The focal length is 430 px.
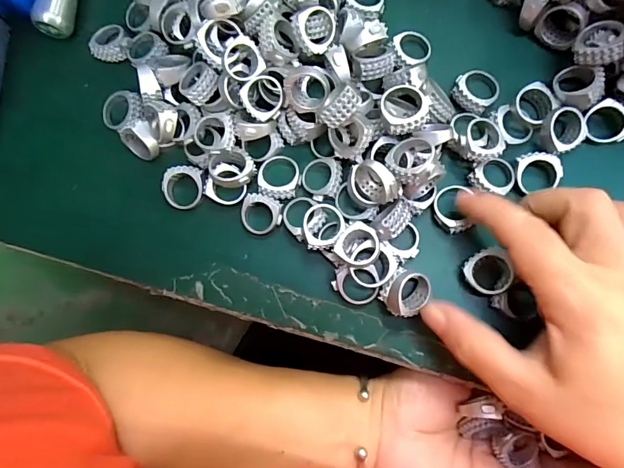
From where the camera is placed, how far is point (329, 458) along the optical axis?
237 millimetres

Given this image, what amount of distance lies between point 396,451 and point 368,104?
189 millimetres

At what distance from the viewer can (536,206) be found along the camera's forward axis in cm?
20.8

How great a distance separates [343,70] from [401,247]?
10.1 centimetres

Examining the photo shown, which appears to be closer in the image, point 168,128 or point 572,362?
point 572,362

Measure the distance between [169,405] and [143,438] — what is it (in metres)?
0.020

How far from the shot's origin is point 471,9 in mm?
251

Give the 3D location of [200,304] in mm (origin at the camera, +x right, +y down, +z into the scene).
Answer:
(-64, 40, 245)

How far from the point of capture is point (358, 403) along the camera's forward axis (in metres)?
0.246

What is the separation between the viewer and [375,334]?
0.233 meters

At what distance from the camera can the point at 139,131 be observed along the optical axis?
236 mm

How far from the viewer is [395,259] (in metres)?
0.225

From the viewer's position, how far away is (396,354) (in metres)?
0.231

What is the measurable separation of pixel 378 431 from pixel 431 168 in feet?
0.482

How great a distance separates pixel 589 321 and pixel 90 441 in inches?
8.34

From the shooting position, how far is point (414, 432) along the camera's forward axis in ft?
0.775

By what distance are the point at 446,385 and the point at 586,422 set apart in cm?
7.5

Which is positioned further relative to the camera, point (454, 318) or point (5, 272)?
point (5, 272)

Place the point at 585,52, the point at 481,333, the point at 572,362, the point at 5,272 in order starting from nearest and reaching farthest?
the point at 572,362 → the point at 481,333 → the point at 585,52 → the point at 5,272

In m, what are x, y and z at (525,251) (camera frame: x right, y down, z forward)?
(0.094, 0.008, 0.188)

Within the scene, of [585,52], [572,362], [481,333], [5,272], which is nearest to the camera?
[572,362]

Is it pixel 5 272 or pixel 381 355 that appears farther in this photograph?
pixel 5 272

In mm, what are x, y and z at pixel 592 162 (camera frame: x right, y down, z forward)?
(154, -39, 234)
